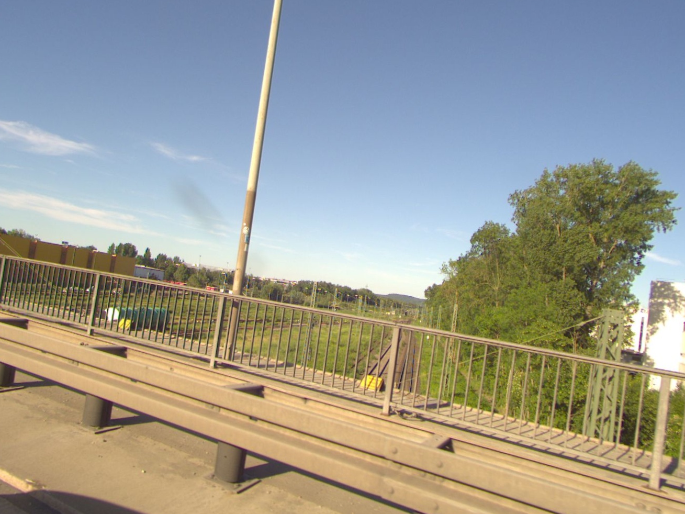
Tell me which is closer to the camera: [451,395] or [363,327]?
[363,327]

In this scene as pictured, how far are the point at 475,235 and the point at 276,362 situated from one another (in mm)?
36187

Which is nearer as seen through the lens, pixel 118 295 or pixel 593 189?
pixel 118 295

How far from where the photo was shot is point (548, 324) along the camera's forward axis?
42.6m

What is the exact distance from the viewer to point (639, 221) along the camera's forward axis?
7934cm

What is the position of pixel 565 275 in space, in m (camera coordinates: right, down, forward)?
(33.69, 2.72, 80.14)

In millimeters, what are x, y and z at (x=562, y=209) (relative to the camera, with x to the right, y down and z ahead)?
(32574, -6732, 78969)

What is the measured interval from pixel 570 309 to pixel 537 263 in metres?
8.07

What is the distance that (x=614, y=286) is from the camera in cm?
8217

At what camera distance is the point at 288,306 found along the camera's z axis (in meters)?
6.31

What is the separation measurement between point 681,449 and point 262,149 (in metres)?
47.8

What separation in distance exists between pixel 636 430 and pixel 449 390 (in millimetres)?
21946

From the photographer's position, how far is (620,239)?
82.5m

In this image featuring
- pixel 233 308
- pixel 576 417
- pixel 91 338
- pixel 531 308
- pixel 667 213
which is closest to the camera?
pixel 233 308

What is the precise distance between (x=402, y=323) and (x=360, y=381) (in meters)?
63.2

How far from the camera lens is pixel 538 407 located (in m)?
44.6

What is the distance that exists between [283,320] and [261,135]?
8.50 feet

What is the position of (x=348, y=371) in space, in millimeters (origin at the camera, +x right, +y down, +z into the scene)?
(810, 15491, 72159)

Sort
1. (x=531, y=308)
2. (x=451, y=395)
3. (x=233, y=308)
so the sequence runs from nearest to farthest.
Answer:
(x=233, y=308), (x=531, y=308), (x=451, y=395)

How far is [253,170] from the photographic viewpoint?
23.8ft

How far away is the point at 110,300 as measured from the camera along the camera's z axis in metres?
7.74

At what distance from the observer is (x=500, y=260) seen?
3095 inches

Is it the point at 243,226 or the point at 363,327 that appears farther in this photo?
the point at 243,226
